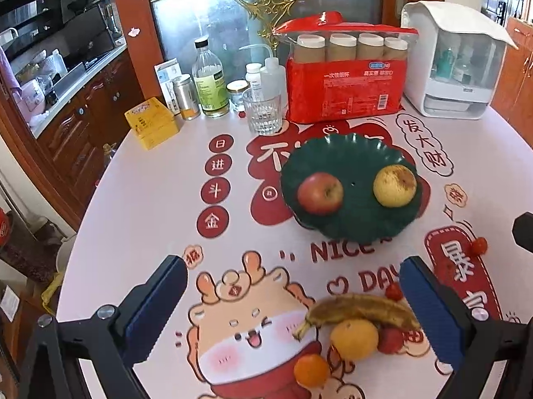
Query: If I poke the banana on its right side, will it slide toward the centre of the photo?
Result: Yes.
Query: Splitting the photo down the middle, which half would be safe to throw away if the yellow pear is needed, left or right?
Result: Left.
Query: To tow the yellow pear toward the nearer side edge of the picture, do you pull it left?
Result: No.
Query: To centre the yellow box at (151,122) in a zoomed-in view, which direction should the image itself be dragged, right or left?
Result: Right.
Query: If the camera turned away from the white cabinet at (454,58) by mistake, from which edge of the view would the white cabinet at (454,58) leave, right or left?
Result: Right.
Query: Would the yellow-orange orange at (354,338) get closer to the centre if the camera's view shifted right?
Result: Yes.
